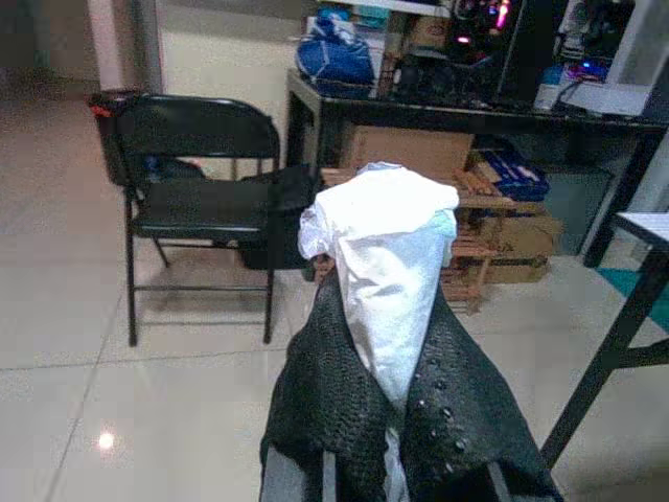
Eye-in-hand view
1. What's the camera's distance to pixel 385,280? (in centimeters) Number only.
6.5
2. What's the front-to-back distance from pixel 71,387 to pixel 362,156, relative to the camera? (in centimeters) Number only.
36.0
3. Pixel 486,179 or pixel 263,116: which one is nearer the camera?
pixel 263,116
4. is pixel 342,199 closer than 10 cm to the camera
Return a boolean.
True
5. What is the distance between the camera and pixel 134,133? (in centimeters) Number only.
96.6
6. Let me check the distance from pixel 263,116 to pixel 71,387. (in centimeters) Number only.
81.0
